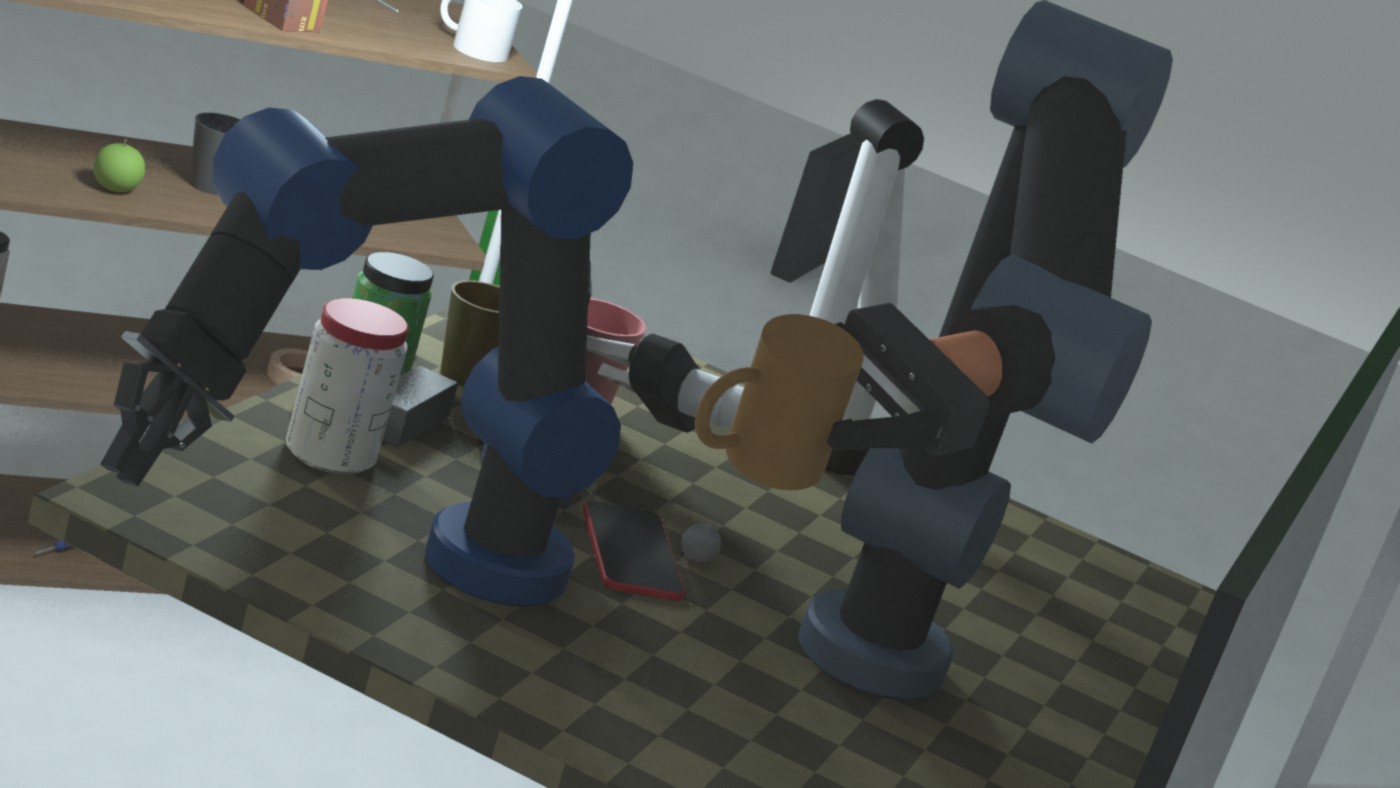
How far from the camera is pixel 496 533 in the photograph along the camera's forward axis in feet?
7.00

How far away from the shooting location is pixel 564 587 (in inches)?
85.51

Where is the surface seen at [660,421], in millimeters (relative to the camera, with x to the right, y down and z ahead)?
(-38, 27, 2440)

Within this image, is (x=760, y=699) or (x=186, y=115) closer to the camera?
(x=760, y=699)

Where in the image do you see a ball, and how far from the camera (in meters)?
[701, 542], 2.297 meters

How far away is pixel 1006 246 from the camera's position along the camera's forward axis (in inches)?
80.98

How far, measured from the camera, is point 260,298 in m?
1.96

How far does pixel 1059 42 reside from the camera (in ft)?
6.57

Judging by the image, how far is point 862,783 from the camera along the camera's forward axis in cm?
203.7

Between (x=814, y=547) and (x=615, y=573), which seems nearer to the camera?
(x=615, y=573)

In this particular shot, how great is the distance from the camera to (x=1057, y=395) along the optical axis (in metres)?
1.82

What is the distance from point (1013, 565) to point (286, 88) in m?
3.73

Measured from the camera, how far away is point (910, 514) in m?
2.14

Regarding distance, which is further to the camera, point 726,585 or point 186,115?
point 186,115

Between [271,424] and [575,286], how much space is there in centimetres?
42.4

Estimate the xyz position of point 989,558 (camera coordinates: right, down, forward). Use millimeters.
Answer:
(290, 165, 2523)

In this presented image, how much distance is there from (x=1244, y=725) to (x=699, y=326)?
152.6cm

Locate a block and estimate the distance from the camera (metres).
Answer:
(418, 405), 2.358 metres

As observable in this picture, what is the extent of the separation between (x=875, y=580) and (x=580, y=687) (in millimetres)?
293
